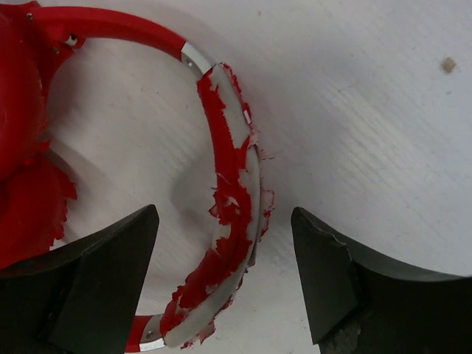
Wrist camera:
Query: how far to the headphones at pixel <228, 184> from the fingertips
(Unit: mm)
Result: 35
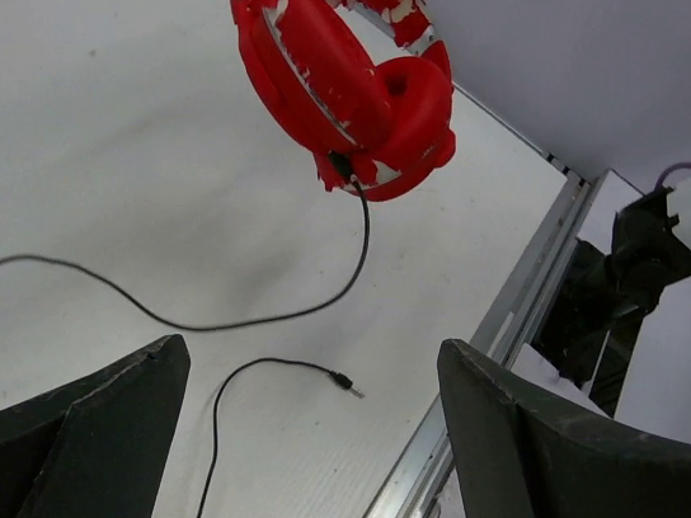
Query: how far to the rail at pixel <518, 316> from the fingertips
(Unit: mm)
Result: 440
